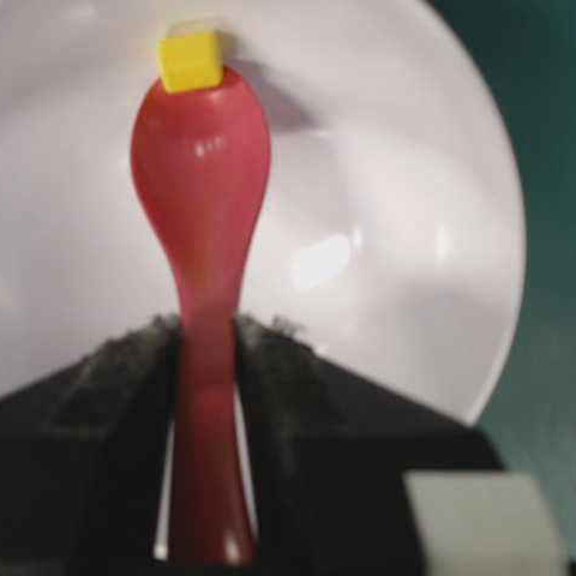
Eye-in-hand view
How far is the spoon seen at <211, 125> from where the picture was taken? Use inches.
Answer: The camera is 7.1 inches from the spoon seen at <211, 125>.
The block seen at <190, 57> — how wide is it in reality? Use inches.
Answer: Roughly 0.6 inches.
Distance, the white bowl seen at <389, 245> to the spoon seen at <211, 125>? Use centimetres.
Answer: roughly 6.7 centimetres
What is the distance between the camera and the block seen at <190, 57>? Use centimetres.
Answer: It's roughly 18.5 centimetres from the lens.
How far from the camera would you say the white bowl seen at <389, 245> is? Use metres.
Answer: Estimated at 0.219 metres.
